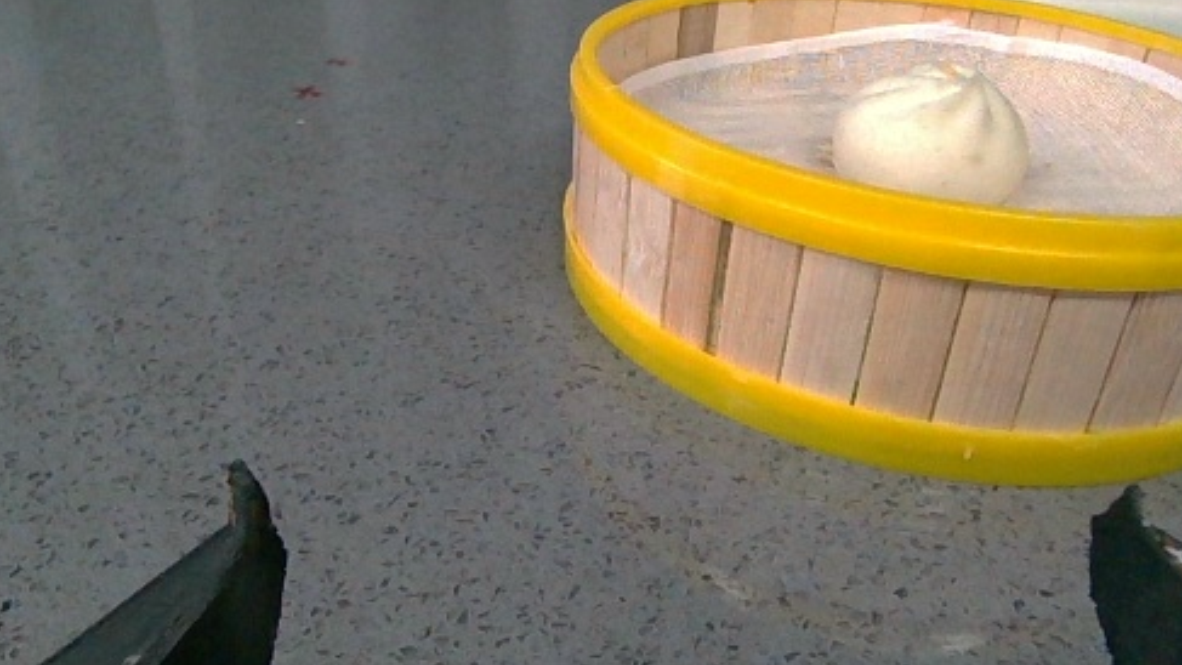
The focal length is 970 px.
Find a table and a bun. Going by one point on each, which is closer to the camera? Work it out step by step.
Table: pixel (183, 229), depth ≈ 32.1 cm
Bun: pixel (933, 139), depth ≈ 27.4 cm
Compare the depths: 27.4 < 32.1
Closer to the camera: bun
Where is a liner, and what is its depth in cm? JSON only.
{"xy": [1175, 144], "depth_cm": 33.0}
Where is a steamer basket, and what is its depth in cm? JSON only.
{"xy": [908, 328], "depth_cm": 21.2}
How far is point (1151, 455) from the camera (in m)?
0.228
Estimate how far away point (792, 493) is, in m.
0.221
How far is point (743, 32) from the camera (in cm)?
37.2
